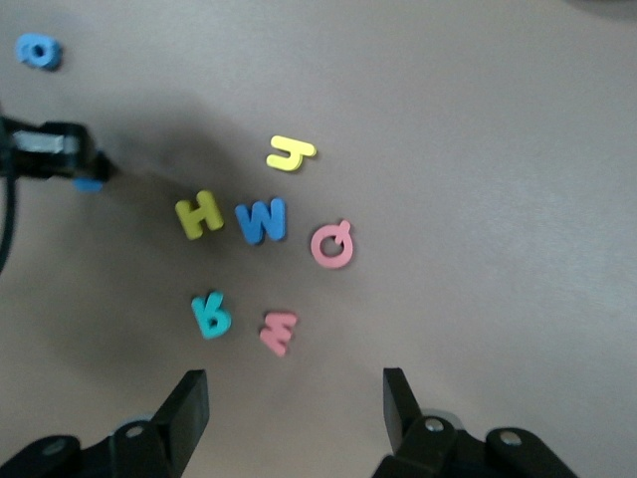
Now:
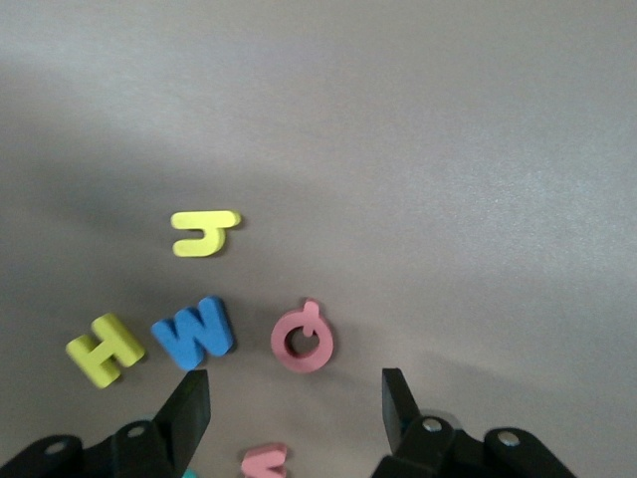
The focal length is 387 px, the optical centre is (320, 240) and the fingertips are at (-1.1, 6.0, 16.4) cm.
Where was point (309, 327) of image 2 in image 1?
[340, 238]
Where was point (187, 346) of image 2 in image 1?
[255, 227]
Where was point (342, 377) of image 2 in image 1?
[351, 280]
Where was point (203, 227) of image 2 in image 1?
[290, 150]
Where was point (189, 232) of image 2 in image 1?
[280, 151]
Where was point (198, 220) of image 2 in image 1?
[288, 145]
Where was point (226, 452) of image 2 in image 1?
[255, 310]
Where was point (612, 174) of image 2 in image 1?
[577, 196]
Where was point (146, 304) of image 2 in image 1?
[237, 191]
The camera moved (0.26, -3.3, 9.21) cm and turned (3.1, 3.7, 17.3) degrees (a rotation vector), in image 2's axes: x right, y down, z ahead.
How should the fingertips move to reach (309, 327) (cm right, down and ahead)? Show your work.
Match in image 1: (340, 238)
Lens distortion: small
Without the rotation = (340, 238) rotated by (-3.1, -3.7, -17.3) degrees = (317, 257)
Parallax in y = 257 - 327 = -70 px
Pixels from centre = 257 - 240 = 17 px
Depth = (focal length * move down - pixels from centre * move ahead) / parallax = (387 * (-3.3) - 17 * 9.21) / (-70) = (-1277.1 - 156.57) / (-70) = -1433.67 / (-70) = 20.5 cm
Right of the camera = (x - centre x) * depth / focal length = (309 - 320) * 20.5 / 387 = -0.6 cm
Down from the camera = (y - centre y) * depth / focal length = (327 - 240) * 20.5 / 387 = 4.6 cm
Offset = (right, down, depth) - fingertips = (-0.6, 4.6, 20.5) - (-1.1, 6.0, 16.4) = (0.5, -1.4, 4.1) cm
Would closing now pinch that exact spot? no
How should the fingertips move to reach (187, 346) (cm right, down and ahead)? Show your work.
Match in image 1: (255, 227)
Lens distortion: small
Without the rotation = (255, 227) rotated by (-3.1, -3.7, -17.3) degrees = (231, 272)
Parallax in y = 272 - 346 = -74 px
Pixels from centre = 272 - 240 = 32 px
Depth = (focal length * move down - pixels from centre * move ahead) / parallax = (387 * (-3.3) - 32 * 9.21) / (-74) = (-1277.1 - 294.72) / (-74) = -1571.82 / (-74) = 21.2 cm
Right of the camera = (x - centre x) * depth / focal length = (187 - 320) * 21.2 / 387 = -7.3 cm
Down from the camera = (y - centre y) * depth / focal length = (346 - 240) * 21.2 / 387 = 5.8 cm
Offset = (right, down, depth) - fingertips = (-7.3, 5.8, 21.2) - (-1.1, 6.0, 16.4) = (-6.2, -0.2, 4.8) cm
Would closing now pinch that exact spot? no
